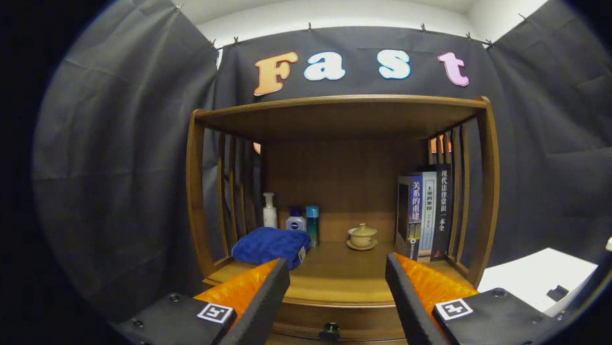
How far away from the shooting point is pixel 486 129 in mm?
294

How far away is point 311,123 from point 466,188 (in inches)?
17.11

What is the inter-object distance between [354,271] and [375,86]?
1.022m

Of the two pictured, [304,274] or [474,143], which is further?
[474,143]

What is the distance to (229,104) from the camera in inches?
49.82

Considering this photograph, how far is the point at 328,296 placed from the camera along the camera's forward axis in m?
0.366

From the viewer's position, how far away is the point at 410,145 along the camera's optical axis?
0.672 m

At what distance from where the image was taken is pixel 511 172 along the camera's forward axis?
0.730m

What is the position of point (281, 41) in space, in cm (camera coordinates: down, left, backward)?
(-104.8, 21.4, -121.5)

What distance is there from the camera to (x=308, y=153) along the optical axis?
0.765 metres

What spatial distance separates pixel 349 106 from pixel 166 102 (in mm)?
1111

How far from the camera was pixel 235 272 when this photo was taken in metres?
0.460

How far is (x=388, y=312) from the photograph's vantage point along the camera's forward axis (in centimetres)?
30.6

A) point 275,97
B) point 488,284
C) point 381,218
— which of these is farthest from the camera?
point 275,97

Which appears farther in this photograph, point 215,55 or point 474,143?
point 215,55

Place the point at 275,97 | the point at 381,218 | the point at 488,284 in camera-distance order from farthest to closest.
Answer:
the point at 275,97
the point at 381,218
the point at 488,284

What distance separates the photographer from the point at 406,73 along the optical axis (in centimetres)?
97.2

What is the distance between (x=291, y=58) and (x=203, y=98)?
66.6 centimetres

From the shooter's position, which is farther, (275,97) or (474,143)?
(275,97)

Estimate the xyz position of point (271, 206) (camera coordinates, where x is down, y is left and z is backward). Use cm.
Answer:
(13.6, 12.3, -73.4)

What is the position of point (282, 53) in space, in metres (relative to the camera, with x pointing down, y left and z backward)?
(-0.908, 0.188, -1.204)

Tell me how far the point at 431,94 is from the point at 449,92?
123 millimetres

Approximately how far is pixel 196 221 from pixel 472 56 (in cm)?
170.2
